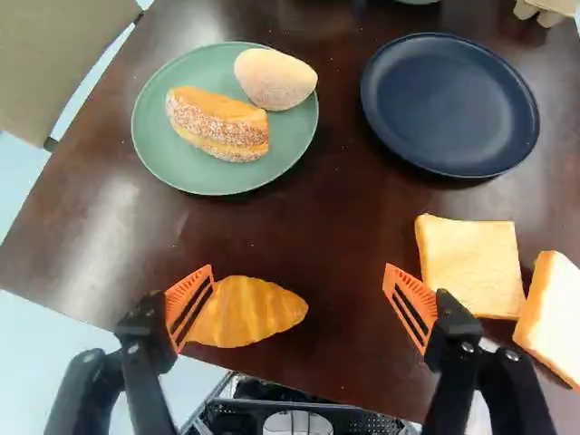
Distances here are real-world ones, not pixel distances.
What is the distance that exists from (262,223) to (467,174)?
0.269 m

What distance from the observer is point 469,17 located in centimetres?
37.1

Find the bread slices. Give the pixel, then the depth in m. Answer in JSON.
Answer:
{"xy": [469, 265], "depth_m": 0.237}

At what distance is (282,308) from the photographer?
215 millimetres

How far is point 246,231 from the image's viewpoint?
26.8 cm

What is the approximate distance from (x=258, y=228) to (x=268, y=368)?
154mm

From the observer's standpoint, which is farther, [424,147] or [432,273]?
[424,147]

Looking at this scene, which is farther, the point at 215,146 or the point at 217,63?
the point at 217,63

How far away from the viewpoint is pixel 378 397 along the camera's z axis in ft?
0.719

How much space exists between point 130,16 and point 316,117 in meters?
0.669

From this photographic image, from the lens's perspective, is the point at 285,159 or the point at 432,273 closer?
the point at 432,273

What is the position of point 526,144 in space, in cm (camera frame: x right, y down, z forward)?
(31.5, -11.0, 28.5)

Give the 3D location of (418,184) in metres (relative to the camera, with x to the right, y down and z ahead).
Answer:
(0.161, -0.054, 0.285)

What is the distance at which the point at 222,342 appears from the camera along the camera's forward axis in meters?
0.199

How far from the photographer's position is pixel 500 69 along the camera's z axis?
322 mm

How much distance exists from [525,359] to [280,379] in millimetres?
204

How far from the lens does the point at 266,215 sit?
273 mm

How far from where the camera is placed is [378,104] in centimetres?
30.8
